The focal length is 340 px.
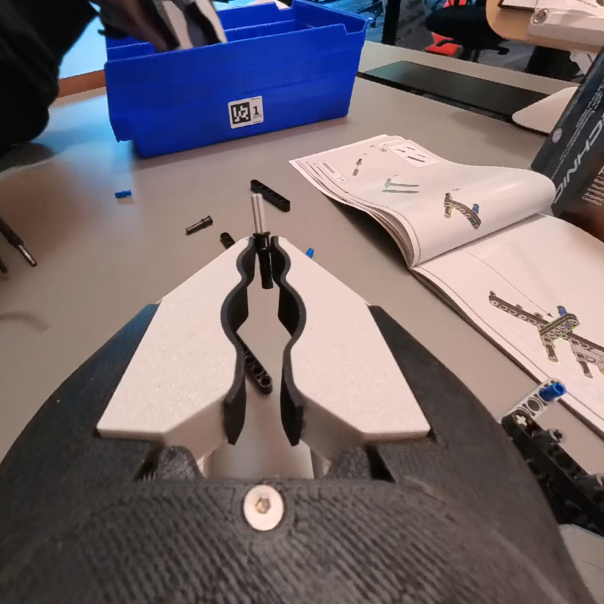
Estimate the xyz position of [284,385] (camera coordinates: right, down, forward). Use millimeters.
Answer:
(-5, 18, 77)

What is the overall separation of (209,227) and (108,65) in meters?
0.187

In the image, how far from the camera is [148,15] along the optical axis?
1.023 ft

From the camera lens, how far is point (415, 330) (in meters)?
0.218

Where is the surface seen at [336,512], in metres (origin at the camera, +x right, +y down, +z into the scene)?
(0.004, 0.030, 0.053)

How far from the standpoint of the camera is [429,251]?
24.4 centimetres

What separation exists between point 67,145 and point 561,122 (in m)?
0.526

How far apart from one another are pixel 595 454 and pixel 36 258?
37.1 centimetres

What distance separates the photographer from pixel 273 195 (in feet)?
0.983

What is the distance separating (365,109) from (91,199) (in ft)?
1.167

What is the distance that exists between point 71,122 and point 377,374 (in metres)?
0.572

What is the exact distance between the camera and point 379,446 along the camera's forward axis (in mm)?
66

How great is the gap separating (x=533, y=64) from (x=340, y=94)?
536 mm

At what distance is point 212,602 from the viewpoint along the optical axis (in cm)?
4.4

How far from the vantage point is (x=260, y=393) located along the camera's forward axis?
0.188m

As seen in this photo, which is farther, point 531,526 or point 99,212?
point 99,212

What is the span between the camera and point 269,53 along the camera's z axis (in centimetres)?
32.8

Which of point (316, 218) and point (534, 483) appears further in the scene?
point (316, 218)

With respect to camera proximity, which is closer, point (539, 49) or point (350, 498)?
point (350, 498)

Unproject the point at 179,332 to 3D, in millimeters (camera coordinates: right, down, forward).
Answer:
(-31, 7, 83)

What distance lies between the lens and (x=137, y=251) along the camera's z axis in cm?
26.1

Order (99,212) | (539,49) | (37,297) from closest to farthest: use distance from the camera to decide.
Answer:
1. (37,297)
2. (99,212)
3. (539,49)

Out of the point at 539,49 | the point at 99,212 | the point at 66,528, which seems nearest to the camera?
the point at 66,528
